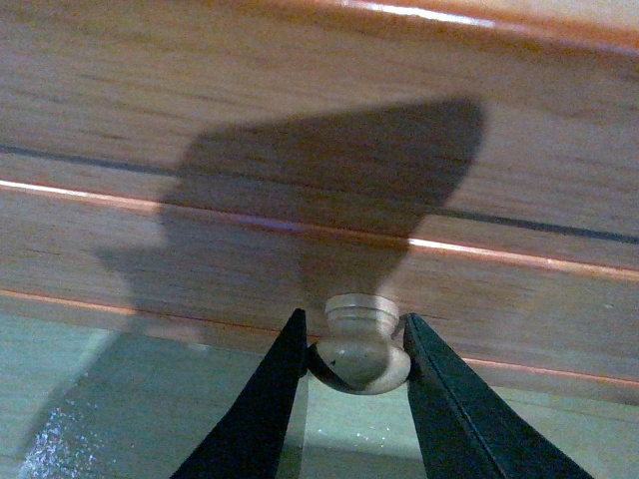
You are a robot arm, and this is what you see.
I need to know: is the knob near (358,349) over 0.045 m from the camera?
Yes
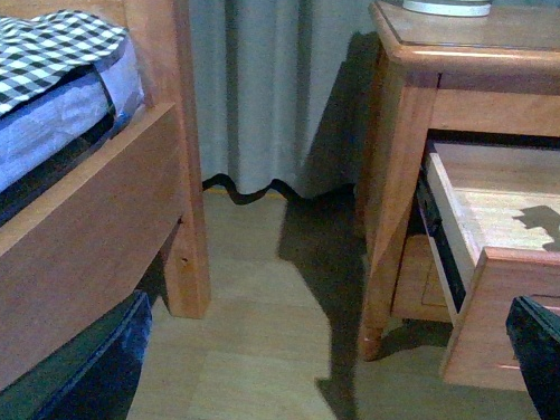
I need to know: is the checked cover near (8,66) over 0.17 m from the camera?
Yes
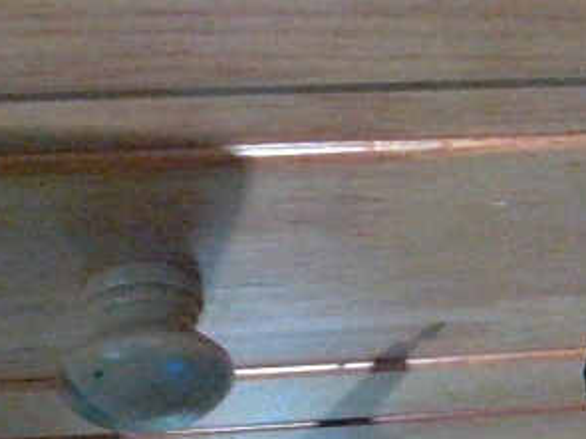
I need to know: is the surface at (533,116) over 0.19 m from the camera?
No
